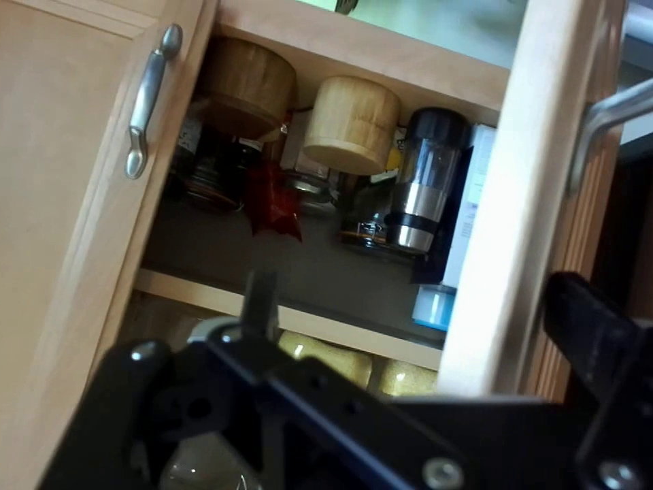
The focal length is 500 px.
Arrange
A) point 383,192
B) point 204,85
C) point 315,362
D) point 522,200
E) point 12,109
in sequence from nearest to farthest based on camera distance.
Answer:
point 315,362 → point 522,200 → point 12,109 → point 204,85 → point 383,192

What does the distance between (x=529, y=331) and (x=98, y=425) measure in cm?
11.5

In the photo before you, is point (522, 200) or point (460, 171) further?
point (460, 171)

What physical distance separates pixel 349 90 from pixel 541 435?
0.428 m

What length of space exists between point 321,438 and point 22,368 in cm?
39.0

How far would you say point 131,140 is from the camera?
38.0cm

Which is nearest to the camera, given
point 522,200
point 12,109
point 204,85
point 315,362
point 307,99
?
point 315,362

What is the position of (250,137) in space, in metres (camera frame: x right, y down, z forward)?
(-0.082, -0.116, 0.539)

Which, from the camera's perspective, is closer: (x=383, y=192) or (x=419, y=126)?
(x=419, y=126)

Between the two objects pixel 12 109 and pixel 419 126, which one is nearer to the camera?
pixel 12 109

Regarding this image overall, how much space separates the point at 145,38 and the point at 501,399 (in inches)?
16.05

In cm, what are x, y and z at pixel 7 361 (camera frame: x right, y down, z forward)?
(-24.9, 9.1, 38.6)

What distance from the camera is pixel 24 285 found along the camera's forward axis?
390 millimetres

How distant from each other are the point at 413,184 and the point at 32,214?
336 mm

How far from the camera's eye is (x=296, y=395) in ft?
0.289

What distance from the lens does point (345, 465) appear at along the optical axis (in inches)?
3.07

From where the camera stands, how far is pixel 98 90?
406 millimetres

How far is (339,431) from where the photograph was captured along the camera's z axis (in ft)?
0.262

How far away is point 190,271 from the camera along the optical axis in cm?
69.3

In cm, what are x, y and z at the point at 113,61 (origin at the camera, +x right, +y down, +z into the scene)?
(-17.5, -15.1, 41.0)

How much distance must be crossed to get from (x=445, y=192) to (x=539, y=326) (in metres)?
0.351

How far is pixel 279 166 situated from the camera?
0.605 meters

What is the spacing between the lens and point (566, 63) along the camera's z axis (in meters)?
0.142
